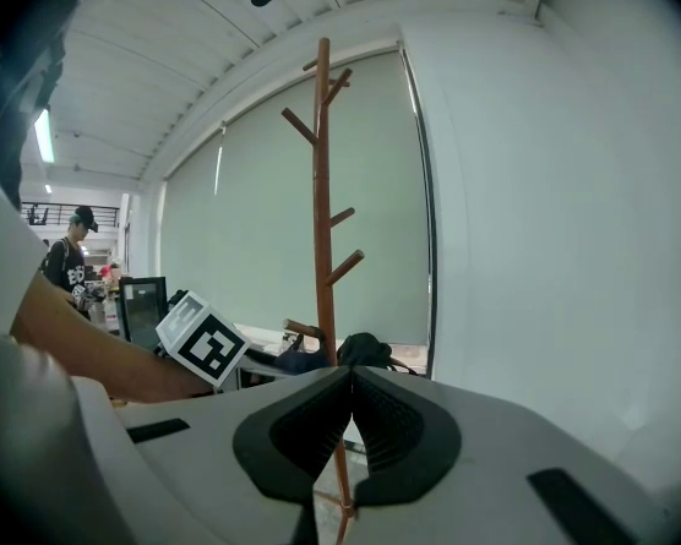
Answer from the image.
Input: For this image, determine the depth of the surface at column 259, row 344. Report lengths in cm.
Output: 131.6
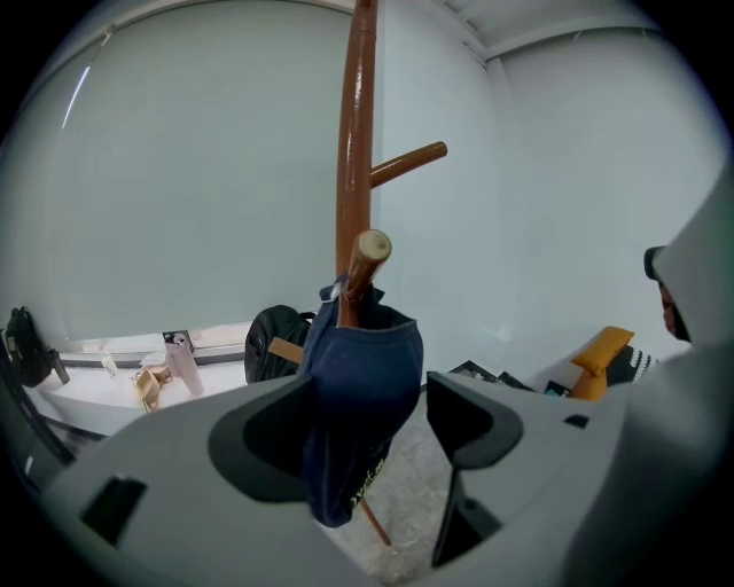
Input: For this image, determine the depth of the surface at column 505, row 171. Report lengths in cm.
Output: 85.5
